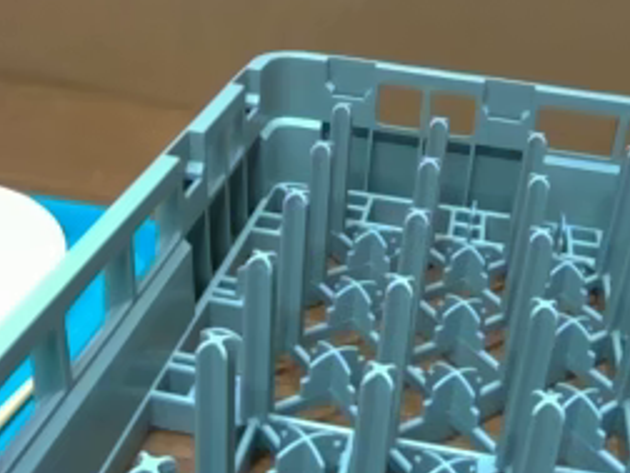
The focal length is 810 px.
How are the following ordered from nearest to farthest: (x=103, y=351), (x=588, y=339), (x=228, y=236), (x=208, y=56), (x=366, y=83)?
(x=103, y=351) → (x=588, y=339) → (x=228, y=236) → (x=366, y=83) → (x=208, y=56)

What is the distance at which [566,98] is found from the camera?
0.451 metres

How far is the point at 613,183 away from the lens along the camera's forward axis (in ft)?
1.499

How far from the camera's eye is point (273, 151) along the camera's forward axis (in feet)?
1.609

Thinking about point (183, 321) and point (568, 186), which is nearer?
point (183, 321)

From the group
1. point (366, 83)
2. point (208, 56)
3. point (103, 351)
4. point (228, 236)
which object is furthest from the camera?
point (208, 56)

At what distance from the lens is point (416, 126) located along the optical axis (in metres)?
0.510

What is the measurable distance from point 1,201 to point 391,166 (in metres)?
0.225

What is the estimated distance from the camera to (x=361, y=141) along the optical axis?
49.8 cm

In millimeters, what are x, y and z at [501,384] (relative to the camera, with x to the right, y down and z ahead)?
(83, 65, 358)

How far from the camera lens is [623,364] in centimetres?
36.0

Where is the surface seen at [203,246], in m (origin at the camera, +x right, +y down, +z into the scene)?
(-0.053, 0.004, 0.401)

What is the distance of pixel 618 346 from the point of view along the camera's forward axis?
386 mm

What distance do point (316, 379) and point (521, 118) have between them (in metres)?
0.209

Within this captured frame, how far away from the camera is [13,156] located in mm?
571

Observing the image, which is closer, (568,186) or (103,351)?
(103,351)

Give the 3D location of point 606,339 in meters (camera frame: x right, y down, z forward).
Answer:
(0.144, 0.050, 0.393)

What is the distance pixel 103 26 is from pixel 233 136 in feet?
0.900

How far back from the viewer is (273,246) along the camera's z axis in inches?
18.21

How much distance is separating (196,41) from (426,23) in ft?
0.594

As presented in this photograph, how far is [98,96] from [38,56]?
60mm

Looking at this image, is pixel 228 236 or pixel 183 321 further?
pixel 228 236

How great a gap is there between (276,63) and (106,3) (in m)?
0.230
